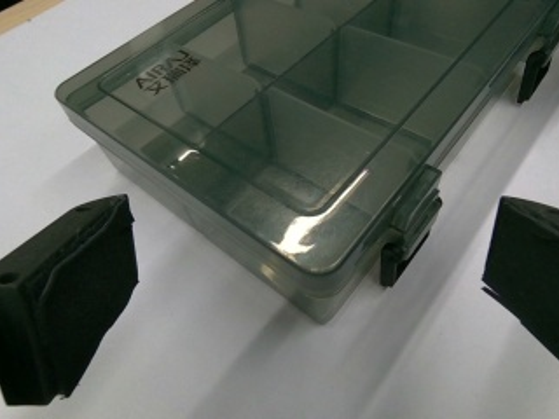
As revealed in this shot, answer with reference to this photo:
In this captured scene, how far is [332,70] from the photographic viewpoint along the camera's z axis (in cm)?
17.3

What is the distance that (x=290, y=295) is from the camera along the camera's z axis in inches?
5.12

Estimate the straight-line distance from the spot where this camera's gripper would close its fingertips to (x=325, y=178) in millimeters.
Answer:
11

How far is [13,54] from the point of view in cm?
26.3

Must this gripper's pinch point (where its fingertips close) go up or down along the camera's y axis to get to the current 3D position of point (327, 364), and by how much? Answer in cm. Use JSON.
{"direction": "down", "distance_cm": 4.8}

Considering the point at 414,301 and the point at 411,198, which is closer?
the point at 411,198

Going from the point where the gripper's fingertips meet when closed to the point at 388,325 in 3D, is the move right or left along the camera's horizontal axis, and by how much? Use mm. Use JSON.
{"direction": "right", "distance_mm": 25}

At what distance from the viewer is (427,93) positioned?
12.5 centimetres

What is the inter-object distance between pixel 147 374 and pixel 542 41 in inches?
7.97

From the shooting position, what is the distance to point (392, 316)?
0.423 ft

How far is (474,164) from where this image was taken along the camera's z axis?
162 mm

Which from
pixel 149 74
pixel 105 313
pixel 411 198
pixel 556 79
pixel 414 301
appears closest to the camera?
pixel 105 313

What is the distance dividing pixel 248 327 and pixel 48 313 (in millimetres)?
78

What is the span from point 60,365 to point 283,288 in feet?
0.246

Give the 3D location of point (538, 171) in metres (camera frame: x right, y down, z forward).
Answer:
(0.109, -0.016, 0.156)

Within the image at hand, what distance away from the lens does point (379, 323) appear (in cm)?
12.8

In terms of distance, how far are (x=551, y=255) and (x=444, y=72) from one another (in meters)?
0.082

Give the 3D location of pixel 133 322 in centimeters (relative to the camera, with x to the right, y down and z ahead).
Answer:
(-5.3, 4.1, 13.9)

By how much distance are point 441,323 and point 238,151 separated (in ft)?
0.290

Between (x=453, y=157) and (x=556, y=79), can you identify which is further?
(x=556, y=79)

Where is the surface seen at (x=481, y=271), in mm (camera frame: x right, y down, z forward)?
(72, 22, 134)

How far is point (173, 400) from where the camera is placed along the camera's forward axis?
12.2 cm

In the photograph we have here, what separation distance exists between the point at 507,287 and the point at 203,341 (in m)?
0.095

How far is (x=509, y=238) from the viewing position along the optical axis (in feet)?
0.273

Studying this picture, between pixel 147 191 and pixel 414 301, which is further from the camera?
pixel 147 191

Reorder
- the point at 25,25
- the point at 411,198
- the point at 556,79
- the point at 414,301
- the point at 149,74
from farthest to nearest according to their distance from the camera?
1. the point at 25,25
2. the point at 556,79
3. the point at 149,74
4. the point at 414,301
5. the point at 411,198

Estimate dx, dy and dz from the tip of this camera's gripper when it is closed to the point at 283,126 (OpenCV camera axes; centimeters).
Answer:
(-1.0, -3.0, 1.8)
